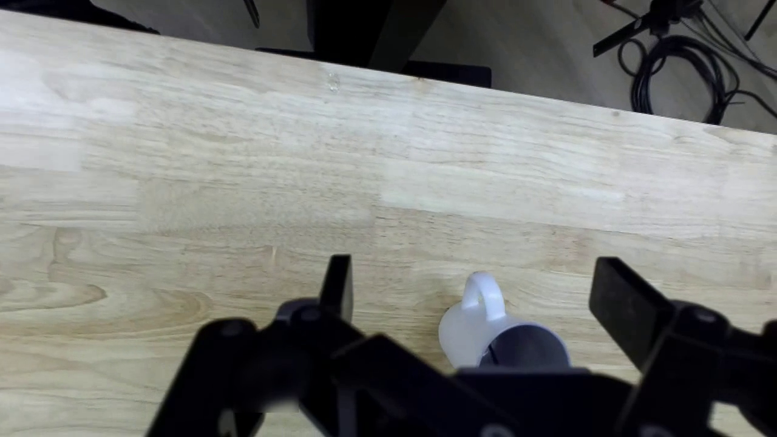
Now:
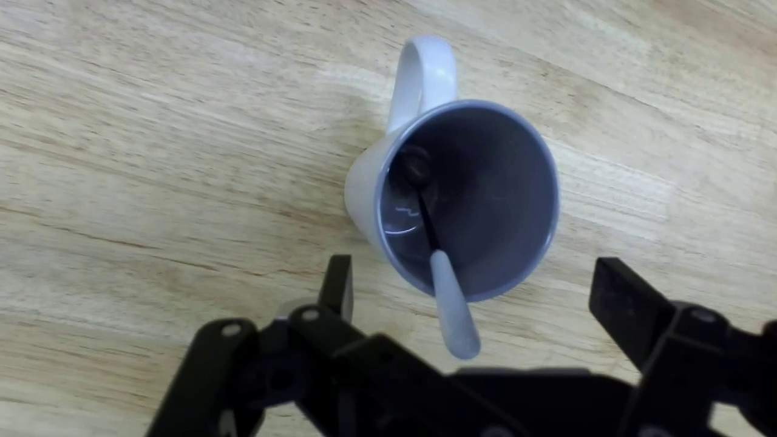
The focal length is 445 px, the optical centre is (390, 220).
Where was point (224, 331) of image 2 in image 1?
on the gripper
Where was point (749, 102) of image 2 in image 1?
[706, 212]
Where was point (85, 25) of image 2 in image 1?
[283, 278]
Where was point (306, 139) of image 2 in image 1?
[411, 311]
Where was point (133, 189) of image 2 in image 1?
hidden
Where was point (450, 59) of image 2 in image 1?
[497, 291]
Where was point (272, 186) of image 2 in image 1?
hidden
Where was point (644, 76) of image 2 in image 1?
[623, 215]
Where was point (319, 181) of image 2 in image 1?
[422, 334]
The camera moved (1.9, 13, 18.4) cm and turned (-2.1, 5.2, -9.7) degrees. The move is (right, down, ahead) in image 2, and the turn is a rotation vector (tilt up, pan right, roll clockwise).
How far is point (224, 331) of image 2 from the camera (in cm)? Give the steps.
In image 1: it moves with the camera, so can't triangulate
Depth by eye ≈ 10.5 cm
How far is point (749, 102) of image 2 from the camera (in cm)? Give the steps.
In image 1: (706, 212)
Lens distortion: small
With the camera's turn undone = (706, 212) rotated by (2.1, -5.2, 9.7) degrees = (647, 244)
Parallax in y = 244 − 102 = 142 px
Pixels from centre = 244 − 220 = 24 px
Depth = (focal length × move down − pixels from centre × move ahead) ÷ parallax = (445 × 13 − 24 × 18.4) ÷ 142 = (5785 − 441.6) ÷ 142 = 5343.4 ÷ 142 = 37.6 cm
